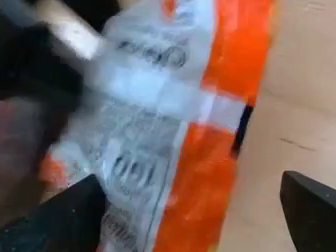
[request] I need to point straight at the orange packet located at (x=174, y=142). How much left/right, how much up/down, in mm? Format: JSON Use signs: + is right and down.
[reply] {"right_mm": -8, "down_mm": -24}
[request] please estimate depth for the orange packet located at (x=174, y=142)
Use mm. Format: JSON
[reply] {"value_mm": 83}
